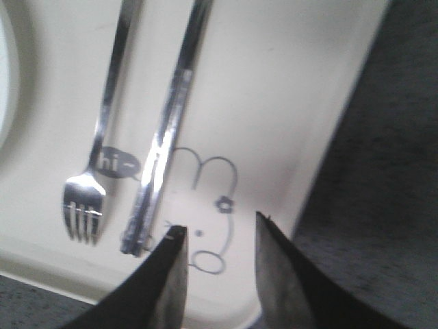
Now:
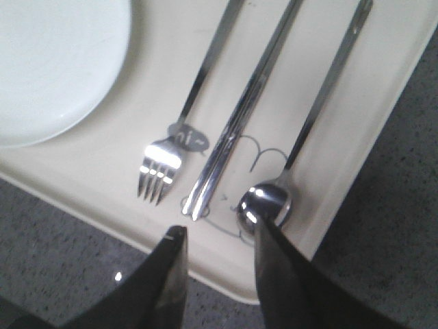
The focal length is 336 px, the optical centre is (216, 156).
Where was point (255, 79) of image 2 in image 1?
[179, 76]
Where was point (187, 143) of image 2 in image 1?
[115, 169]
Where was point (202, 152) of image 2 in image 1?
[134, 176]
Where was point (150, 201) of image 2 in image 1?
[86, 242]
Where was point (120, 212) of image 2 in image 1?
[55, 259]
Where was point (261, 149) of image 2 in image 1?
[202, 160]
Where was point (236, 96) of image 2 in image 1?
[160, 102]
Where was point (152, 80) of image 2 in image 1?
[55, 100]
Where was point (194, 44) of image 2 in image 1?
[95, 45]
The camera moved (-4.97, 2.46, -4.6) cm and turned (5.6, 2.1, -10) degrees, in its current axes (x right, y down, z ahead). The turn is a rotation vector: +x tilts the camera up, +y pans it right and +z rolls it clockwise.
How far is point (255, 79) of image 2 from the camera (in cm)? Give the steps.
Same point in image 1: (179, 76)
Lens distortion: small
Without the rotation = (179, 76) rotated by (-5.6, -2.1, 10) degrees = (179, 103)
Parallax in x = 179 - 255 = -76 px
Pixels from centre = 179 - 216 = -37 px
Depth = (focal length * move right - pixels from centre * move ahead) / parallax = (336 * (-4.97) - (-37) * (-4.6)) / (-76) = (-1669.92 - 170.2) / (-76) = -1840.12 / (-76) = 24.2 cm
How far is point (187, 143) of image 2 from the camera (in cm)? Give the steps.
Same point in image 1: (115, 169)
Lens distortion: small
Without the rotation = (115, 169) rotated by (-5.6, -2.1, 10) degrees = (97, 183)
Parallax in x = 97 - 187 = -90 px
Pixels from centre = 97 - 216 = -119 px
Depth = (focal length * move right - pixels from centre * move ahead) / parallax = (336 * (-4.97) - (-119) * (-4.6)) / (-90) = (-1669.92 - 547.4) / (-90) = -2217.32 / (-90) = 24.6 cm
